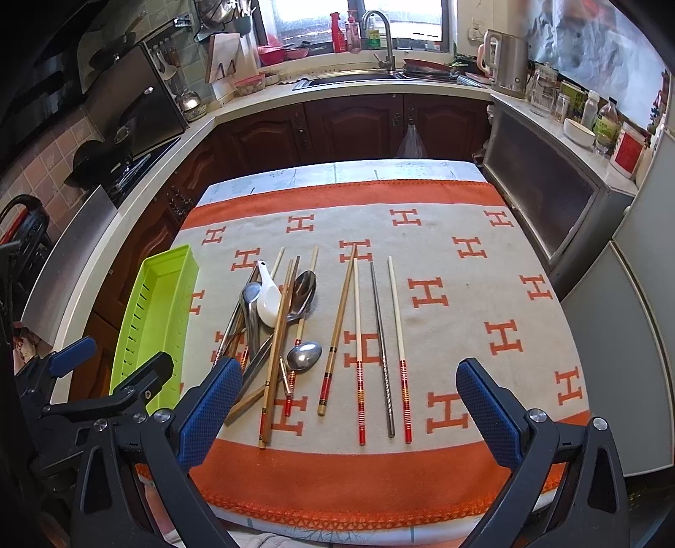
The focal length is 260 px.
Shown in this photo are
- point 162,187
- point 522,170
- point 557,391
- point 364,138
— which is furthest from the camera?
point 364,138

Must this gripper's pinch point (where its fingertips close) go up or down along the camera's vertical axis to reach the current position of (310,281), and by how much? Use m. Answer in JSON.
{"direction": "up", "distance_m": 0.047}

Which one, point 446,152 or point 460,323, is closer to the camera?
point 460,323

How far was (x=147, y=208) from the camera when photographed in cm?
48.0

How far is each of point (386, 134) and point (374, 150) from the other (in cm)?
8.3

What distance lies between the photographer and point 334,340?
0.298m

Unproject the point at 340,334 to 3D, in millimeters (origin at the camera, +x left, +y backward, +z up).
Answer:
(11, -306, -52)

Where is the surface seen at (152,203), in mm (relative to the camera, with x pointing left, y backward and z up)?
(503, -492, 220)

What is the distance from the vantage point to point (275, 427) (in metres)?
0.247

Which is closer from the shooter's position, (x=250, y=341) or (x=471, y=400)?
(x=471, y=400)

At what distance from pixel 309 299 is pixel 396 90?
86.0 centimetres

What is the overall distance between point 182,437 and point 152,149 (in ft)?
3.640

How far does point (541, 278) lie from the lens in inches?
12.55

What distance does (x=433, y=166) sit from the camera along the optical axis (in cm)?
51.7

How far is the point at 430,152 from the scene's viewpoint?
36.67 inches

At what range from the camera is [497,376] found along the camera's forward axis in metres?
0.253

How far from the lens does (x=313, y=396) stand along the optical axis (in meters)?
0.266

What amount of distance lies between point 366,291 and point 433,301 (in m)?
0.087

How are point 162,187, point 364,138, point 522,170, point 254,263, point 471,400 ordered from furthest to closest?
point 364,138 > point 522,170 > point 162,187 > point 254,263 > point 471,400

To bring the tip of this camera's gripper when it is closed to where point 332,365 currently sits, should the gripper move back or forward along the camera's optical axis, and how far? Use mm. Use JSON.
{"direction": "forward", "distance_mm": 153}

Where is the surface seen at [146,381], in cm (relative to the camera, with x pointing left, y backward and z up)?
(11.4, -10.6, -5.2)

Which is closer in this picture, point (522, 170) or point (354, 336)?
point (354, 336)

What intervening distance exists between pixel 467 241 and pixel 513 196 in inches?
24.20

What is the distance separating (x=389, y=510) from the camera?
18.5 cm

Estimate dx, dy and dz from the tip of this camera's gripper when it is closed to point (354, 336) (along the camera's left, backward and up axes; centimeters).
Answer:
(-0.5, -17.4, -1.8)

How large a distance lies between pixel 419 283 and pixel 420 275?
0.042 ft

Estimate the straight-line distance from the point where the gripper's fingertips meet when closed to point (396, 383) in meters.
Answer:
0.159
